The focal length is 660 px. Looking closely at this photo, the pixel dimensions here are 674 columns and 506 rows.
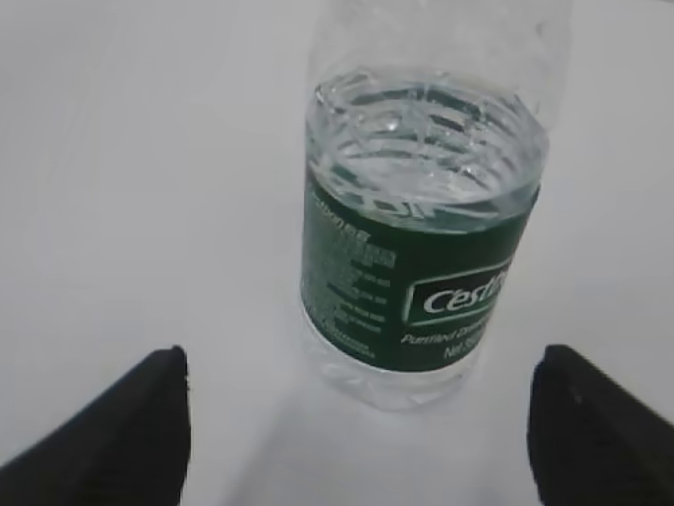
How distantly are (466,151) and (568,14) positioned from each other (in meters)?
0.316

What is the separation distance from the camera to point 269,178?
11.17 inches

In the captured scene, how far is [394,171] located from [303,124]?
0.173 metres

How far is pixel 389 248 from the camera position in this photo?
0.510ft

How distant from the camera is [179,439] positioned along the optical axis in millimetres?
115

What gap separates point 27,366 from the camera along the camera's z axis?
0.213m

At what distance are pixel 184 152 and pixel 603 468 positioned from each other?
0.239 metres

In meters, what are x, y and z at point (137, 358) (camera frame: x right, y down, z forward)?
(-0.064, 0.034, 0.217)

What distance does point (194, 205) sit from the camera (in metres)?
0.269

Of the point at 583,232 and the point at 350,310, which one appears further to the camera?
the point at 583,232

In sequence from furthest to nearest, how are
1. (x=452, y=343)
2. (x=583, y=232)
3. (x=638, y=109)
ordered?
(x=638, y=109), (x=583, y=232), (x=452, y=343)

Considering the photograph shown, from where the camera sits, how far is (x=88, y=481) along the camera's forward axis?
81mm

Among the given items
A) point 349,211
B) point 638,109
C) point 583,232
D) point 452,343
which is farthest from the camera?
point 638,109

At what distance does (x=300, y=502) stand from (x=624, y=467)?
120 millimetres

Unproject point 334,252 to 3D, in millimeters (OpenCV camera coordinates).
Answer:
(-1, 0, 168)

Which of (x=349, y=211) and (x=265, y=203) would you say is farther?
(x=265, y=203)

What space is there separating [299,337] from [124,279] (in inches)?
2.65

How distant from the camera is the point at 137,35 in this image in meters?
0.362

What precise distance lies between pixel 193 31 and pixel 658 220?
0.259 m

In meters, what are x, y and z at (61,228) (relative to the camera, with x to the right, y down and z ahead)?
(-0.104, -0.010, 0.256)

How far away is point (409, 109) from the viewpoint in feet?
0.474

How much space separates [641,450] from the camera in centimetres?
8.2

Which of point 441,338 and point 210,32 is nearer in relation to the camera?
point 441,338
